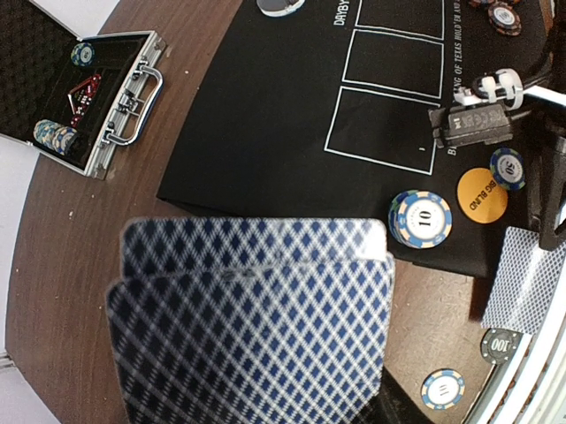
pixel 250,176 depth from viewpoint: 26.4 cm.
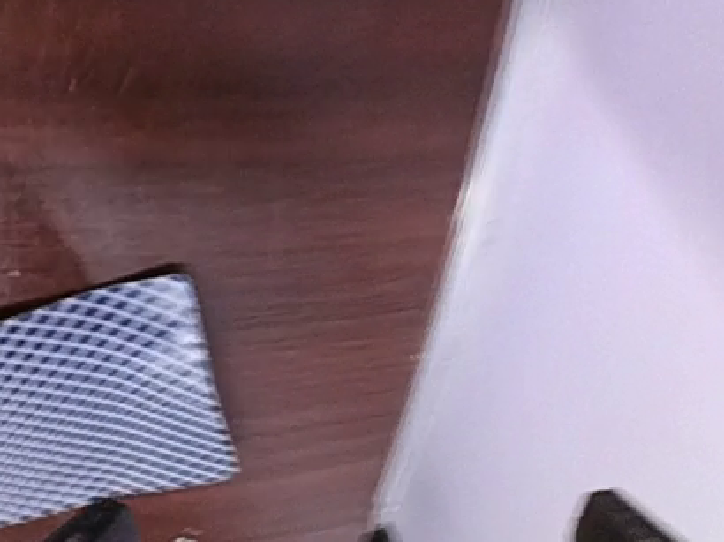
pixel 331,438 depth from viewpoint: 16.6 cm.
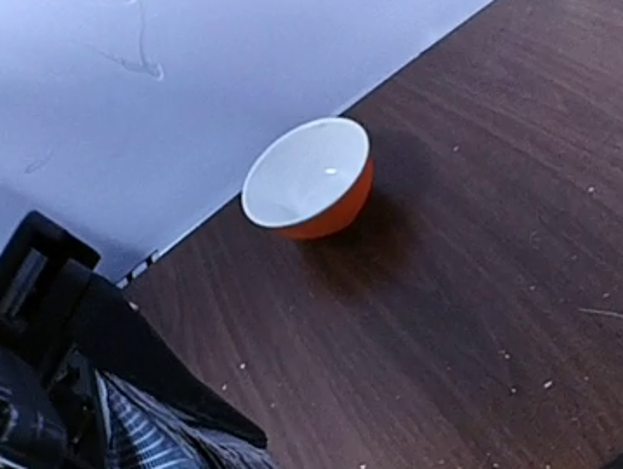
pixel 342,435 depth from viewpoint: 37.7 cm.
